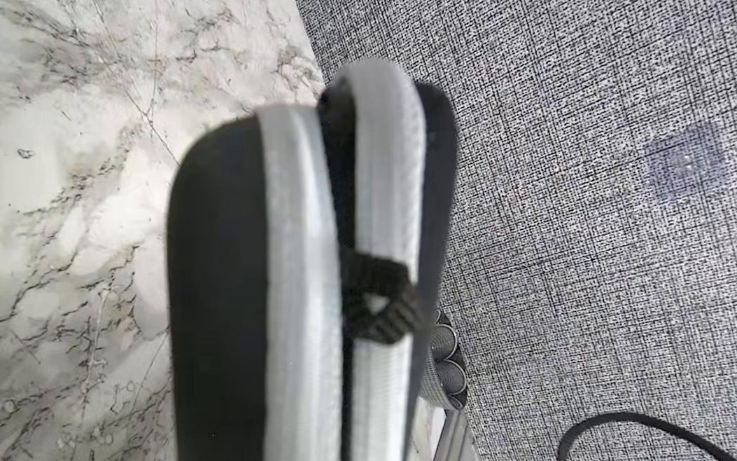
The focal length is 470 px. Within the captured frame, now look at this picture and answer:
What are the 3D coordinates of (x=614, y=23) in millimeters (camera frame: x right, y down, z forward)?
(266, -212, 624)

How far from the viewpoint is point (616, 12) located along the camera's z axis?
2.042ft

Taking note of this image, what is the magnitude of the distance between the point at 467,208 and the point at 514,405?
0.289m

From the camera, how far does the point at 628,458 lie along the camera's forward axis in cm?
69.6

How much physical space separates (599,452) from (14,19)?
80.2cm

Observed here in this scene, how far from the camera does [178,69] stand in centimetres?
36.2

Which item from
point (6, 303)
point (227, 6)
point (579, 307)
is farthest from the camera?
point (579, 307)

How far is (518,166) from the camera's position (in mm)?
682

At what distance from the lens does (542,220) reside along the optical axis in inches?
27.06

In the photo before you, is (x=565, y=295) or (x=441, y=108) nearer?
(x=441, y=108)

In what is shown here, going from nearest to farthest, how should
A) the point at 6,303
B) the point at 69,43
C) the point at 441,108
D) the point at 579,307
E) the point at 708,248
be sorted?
the point at 441,108 → the point at 6,303 → the point at 69,43 → the point at 708,248 → the point at 579,307

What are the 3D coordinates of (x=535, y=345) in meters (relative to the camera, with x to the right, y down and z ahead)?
(0.231, 0.159, 0.719)

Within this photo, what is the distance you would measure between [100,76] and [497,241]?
21.89 inches

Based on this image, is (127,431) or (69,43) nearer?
(127,431)

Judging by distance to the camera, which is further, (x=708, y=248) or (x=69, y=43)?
(x=708, y=248)

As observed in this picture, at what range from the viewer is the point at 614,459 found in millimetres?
703

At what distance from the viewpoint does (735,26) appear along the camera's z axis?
59.2 centimetres

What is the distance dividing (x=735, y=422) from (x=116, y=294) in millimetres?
750

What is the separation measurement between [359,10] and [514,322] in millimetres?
466

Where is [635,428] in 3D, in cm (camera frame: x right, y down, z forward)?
(35.0, 25.4, 68.8)

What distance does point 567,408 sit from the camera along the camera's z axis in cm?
72.2

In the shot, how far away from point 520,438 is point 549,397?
80 mm

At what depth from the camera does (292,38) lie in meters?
0.587
